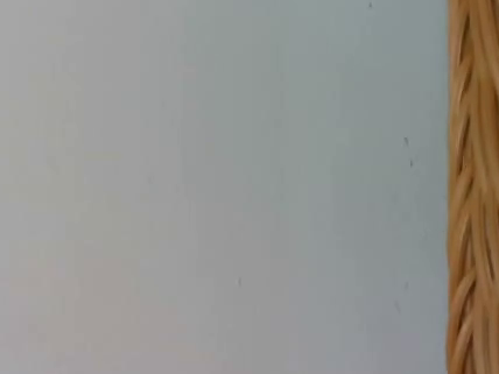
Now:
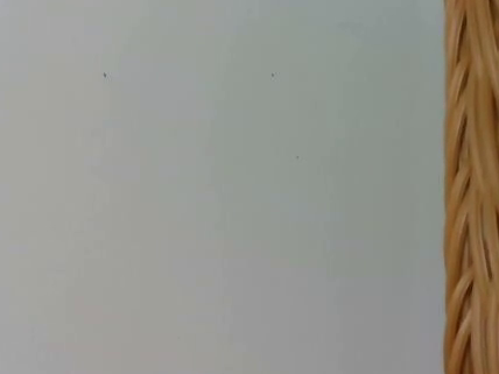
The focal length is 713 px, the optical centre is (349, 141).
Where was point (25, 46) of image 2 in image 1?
out of view
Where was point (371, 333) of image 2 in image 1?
out of view
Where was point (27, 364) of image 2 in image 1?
out of view
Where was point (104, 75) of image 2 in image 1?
out of view
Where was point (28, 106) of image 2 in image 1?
out of view
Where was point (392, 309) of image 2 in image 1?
out of view
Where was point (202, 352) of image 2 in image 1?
out of view
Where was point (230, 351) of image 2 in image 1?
out of view
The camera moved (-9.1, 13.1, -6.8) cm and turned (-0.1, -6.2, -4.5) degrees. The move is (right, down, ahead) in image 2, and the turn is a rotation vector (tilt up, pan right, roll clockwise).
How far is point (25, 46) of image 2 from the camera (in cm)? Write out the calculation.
Match in image 1: out of view, so can't triangulate
Depth by eye ≈ 23.3 cm
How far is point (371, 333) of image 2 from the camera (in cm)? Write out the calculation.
Match in image 1: out of view, so can't triangulate
Depth by eye ≈ 27.6 cm
